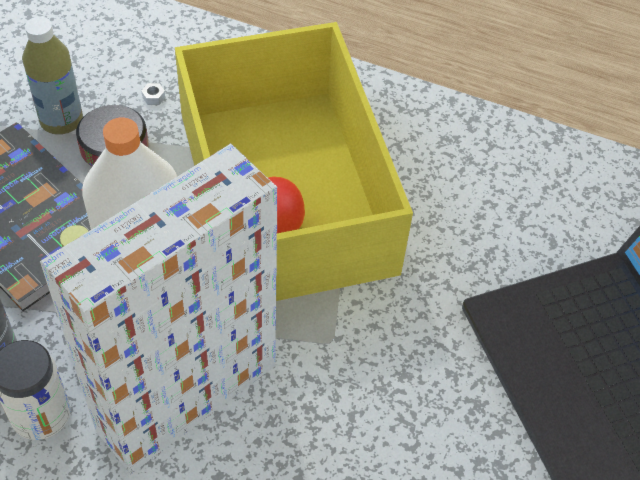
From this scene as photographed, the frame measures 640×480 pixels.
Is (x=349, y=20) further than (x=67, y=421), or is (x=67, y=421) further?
(x=349, y=20)

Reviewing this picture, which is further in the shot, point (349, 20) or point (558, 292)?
point (349, 20)

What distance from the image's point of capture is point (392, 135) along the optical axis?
4.245 feet

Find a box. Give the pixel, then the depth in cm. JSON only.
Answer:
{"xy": [171, 304], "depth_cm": 84.4}

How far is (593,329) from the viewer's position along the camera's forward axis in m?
1.123

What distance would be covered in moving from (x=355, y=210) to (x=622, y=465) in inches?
16.47

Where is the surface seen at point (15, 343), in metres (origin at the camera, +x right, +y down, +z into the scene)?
(-0.294, 0.100, 0.976)

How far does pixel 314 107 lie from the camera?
4.298 ft

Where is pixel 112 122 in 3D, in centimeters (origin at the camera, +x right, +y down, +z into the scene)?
(-17.9, -10.1, 87.3)

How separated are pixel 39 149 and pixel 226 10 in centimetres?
142.1

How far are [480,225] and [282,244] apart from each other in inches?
11.22

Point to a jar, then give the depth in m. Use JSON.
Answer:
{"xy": [32, 390], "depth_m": 0.952}

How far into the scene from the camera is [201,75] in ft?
4.060

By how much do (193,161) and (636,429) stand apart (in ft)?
1.970

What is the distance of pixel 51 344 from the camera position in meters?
1.099

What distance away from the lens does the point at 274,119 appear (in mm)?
1295

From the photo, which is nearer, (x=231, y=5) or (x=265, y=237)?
(x=265, y=237)

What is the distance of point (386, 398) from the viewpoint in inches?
42.44

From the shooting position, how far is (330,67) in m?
1.282
